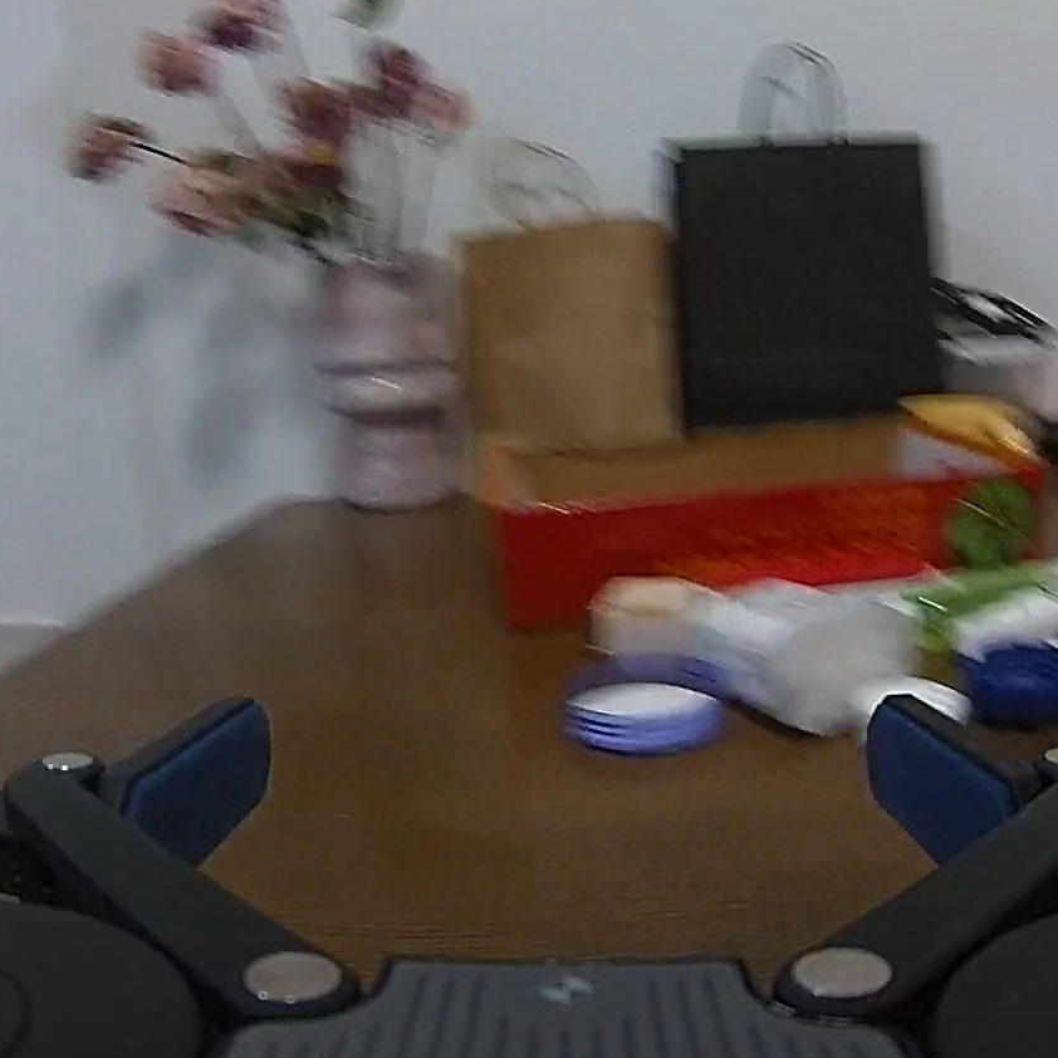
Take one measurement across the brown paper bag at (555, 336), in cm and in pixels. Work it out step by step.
Physical span ~ 20.2 cm
Edges: (466, 341), (672, 330)
Span in the image = sqrt((672 - 466)**2 + (341 - 330)**2) = 206 px
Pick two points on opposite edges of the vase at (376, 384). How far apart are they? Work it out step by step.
Physical span ~ 12.4 cm
Edges: (326, 388), (456, 378)
Span in the image = sqrt((456 - 326)**2 + (388 - 378)**2) = 130 px
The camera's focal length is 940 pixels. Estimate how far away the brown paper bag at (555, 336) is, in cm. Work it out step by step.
Depth = focal length * physical span / span in the image = 940 * 20.2 / 206 = 92.2 cm
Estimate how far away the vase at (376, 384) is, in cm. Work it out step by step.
Depth = focal length * physical span / span in the image = 940 * 12.4 / 130 = 89.7 cm
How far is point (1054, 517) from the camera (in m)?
0.650
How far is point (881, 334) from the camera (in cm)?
82.3
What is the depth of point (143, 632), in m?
0.541
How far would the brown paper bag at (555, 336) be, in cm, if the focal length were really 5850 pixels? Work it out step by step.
Depth = focal length * physical span / span in the image = 5850 * 20.2 / 206 = 573.6 cm
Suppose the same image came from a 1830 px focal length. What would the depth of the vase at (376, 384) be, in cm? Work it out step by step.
Depth = focal length * physical span / span in the image = 1830 * 12.4 / 130 = 174.6 cm
